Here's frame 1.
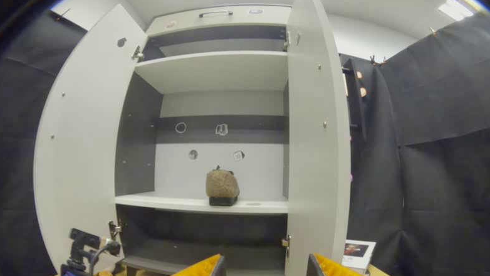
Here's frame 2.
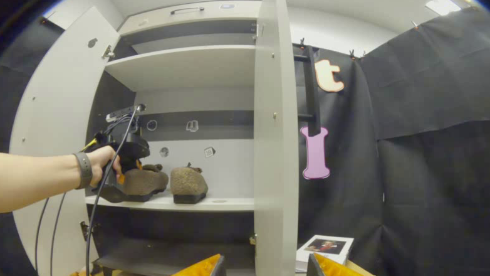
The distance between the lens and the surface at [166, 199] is eighteen inches.
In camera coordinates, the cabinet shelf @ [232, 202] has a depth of sixteen inches.
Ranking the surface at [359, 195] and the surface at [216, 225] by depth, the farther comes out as the surface at [359, 195].
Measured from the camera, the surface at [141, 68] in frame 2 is twenty-two inches away.
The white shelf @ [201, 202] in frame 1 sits seventeen inches from the camera.
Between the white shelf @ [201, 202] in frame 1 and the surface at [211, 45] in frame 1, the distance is twenty-four inches.
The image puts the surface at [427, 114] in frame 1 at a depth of twenty-eight inches.
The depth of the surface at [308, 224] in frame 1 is nine inches.
